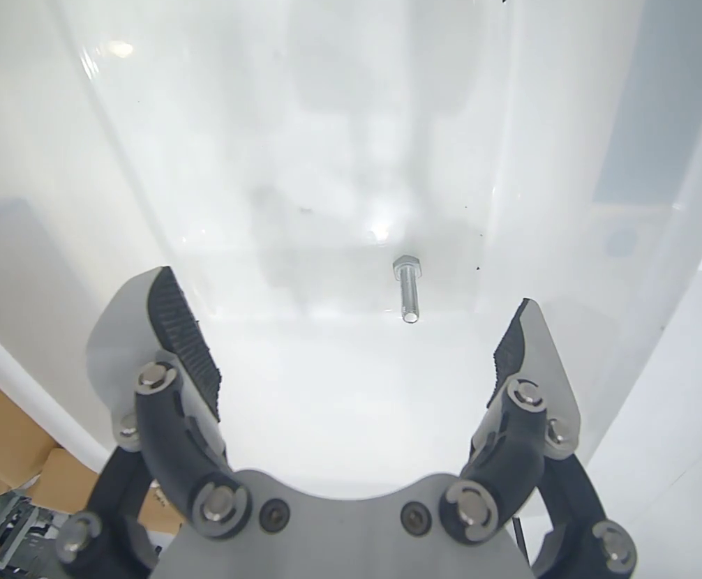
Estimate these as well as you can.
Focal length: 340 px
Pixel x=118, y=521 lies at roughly 0.07 m from the camera.
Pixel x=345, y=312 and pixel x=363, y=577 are 0.16 m apart.
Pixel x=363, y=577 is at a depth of 0.05 m.
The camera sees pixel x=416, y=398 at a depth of 0.25 m.
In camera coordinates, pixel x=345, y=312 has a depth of 0.20 m.
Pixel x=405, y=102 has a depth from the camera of 0.13 m.
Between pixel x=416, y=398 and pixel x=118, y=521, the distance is 0.21 m.
